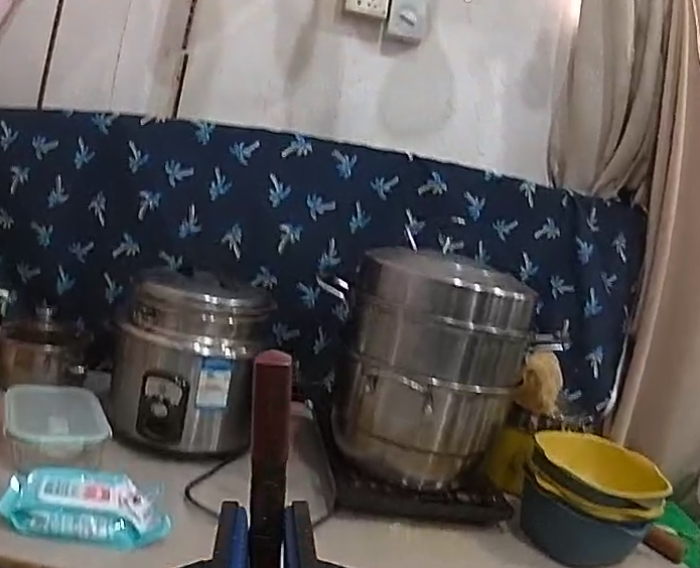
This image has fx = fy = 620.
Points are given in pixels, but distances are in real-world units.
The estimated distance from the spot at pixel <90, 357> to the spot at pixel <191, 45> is 653mm.
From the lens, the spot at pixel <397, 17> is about 1204mm away.
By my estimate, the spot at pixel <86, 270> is 1121mm from the camera.
